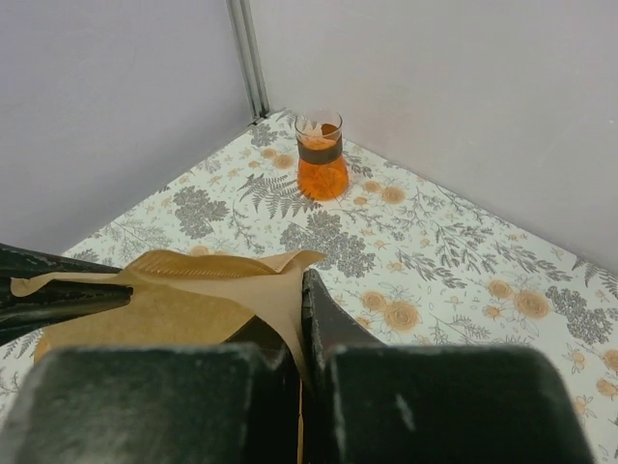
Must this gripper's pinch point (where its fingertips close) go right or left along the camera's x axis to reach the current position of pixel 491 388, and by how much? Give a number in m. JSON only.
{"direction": "right", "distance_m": 0.017}

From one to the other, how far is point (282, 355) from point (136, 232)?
63.3 cm

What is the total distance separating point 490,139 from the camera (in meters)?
0.529

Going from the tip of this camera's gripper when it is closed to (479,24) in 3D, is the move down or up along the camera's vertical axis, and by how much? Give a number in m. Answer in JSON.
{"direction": "up", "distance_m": 0.265}

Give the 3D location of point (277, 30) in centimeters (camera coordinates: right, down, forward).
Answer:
(-5.4, -36.7, 68.1)

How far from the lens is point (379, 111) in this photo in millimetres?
640

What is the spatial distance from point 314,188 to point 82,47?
1.318 feet

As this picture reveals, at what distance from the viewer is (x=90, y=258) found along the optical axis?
610mm

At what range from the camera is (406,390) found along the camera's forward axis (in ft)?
0.104

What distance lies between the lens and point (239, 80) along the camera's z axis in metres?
0.790

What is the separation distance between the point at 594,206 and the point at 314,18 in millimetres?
492

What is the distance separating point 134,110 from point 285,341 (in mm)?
688

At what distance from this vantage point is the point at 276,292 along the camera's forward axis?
0.385 ft

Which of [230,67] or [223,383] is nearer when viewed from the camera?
[223,383]

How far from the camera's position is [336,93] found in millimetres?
681

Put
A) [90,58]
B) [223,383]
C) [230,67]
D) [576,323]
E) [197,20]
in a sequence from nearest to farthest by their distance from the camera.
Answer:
[223,383]
[576,323]
[90,58]
[197,20]
[230,67]

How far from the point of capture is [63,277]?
111mm

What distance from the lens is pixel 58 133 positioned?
582 millimetres

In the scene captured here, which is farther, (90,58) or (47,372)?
(90,58)

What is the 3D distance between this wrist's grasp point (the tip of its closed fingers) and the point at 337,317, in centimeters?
5.5

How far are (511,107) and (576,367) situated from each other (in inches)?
12.86

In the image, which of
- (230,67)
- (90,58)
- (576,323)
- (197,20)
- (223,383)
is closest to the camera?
(223,383)

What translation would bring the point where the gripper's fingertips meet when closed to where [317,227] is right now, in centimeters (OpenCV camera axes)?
(1.8, -2.7, 46.0)

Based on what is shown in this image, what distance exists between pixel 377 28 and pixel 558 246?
0.413 meters

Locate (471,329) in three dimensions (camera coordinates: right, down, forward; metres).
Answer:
(0.211, 0.123, 0.483)

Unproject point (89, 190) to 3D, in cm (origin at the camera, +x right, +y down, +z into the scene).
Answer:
(-38.6, -7.5, 66.5)

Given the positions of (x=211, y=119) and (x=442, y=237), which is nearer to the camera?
(x=442, y=237)
